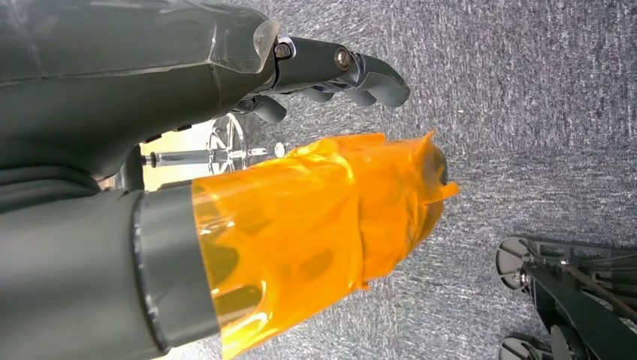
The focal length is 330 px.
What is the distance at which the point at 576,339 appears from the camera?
11.48 inches

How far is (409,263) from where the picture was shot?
0.716m
